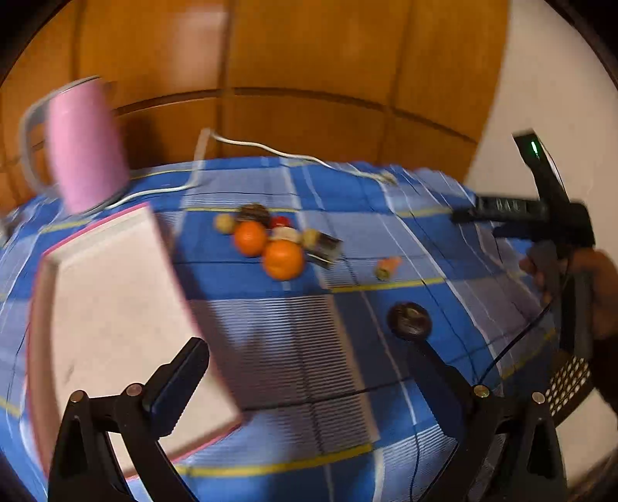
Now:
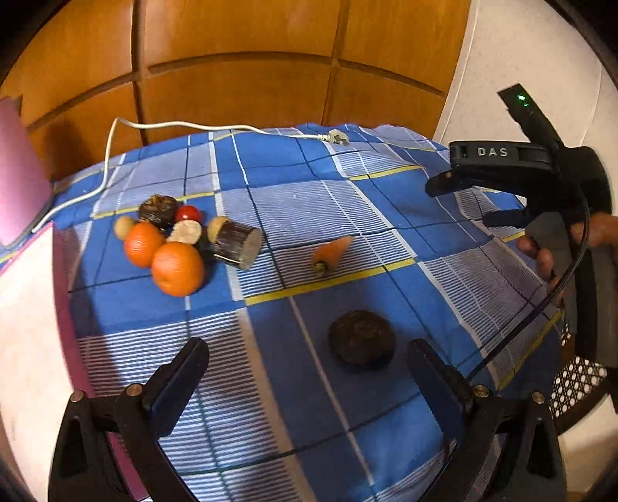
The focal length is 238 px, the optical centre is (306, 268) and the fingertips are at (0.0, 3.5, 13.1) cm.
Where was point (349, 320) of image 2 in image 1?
[403, 306]
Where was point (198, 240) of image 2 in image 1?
[300, 242]
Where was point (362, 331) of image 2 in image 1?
[413, 313]
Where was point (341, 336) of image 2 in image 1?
[397, 317]
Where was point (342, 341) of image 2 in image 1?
[398, 321]
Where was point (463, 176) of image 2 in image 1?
[484, 219]
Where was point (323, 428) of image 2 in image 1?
[385, 376]
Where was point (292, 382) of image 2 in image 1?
[364, 345]
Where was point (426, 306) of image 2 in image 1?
[451, 310]
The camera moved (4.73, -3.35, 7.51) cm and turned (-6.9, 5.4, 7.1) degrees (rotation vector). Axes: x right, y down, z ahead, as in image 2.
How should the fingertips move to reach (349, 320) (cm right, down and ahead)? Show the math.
Same point in image 1: (403, 306)
Lens distortion: small
Without the rotation = (403, 306) rotated by (6.9, -5.4, -7.1) degrees = (379, 266)
Disparity in y = 266 - 320 = -54 px
Pixels from centre = 266 - 268 = -2 px
Depth = (focal length * move down - pixels from centre * move ahead) / disparity = (238 * (-3.35) - (-2) * 7.51) / (-54) = (-797.3 - (-15.02)) / (-54) = -782.28 / (-54) = 14.5 cm
Right of the camera = (x - centre x) * depth / focal length = (349 - 306) * 14.5 / 238 = 2.6 cm
Down from the camera = (y - centre y) * depth / focal length = (320 - 268) * 14.5 / 238 = 3.2 cm
Offset = (right, down, depth) - fingertips = (2.6, 3.2, 14.5) - (0.0, 3.5, 13.1) = (2.6, -0.3, 1.4) cm
If I closed now, would that point be between the fingertips? maybe
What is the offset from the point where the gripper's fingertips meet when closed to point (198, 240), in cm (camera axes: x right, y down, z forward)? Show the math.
Same point in image 1: (300, 242)
Lens distortion: too large to triangulate
Estimated depth: about 17.7 cm
Right of the camera: about -8.7 cm
Down from the camera: about -2.3 cm
Offset = (right, down, depth) - fingertips = (-8.7, -2.3, 17.7) - (0.0, 3.5, 13.1) = (-8.7, -5.8, 4.6) cm
If I closed now, would that point be between the fingertips? no
